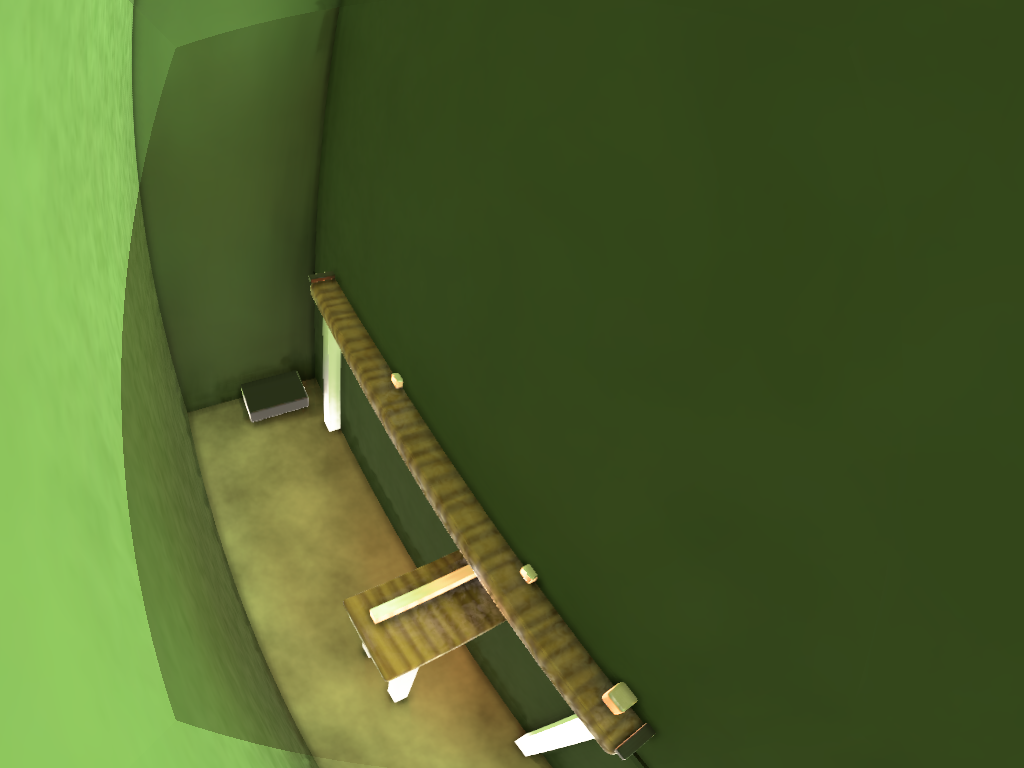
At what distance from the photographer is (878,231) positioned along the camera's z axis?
0.398 metres

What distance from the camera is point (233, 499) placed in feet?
6.033

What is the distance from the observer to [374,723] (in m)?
1.385

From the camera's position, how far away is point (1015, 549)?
31.3 centimetres

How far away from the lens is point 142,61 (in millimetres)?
1011

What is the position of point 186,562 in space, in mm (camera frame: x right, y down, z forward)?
(-583, 320, 720)

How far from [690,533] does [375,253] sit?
3.812 ft

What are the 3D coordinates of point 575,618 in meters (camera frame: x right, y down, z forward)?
(0.143, 0.530, 1.033)

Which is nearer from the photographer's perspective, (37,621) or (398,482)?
(37,621)

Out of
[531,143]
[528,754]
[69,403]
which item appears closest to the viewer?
[69,403]

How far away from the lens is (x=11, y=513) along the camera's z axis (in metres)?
0.166

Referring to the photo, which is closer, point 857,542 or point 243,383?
point 857,542

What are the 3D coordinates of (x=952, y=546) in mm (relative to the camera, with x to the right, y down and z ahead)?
(492, 182, 380)

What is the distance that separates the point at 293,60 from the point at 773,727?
85.94 inches

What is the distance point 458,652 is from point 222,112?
2100 millimetres

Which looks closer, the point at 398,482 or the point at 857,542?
the point at 857,542

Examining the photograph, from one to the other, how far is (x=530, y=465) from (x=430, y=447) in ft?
1.378

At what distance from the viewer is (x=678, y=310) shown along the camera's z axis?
640mm

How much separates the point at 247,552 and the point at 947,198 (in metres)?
2.179

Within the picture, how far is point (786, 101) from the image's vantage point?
0.431m

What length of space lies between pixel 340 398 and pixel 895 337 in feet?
6.801

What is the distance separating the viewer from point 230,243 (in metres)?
1.675

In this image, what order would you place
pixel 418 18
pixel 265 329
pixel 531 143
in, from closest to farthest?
pixel 531 143 → pixel 418 18 → pixel 265 329
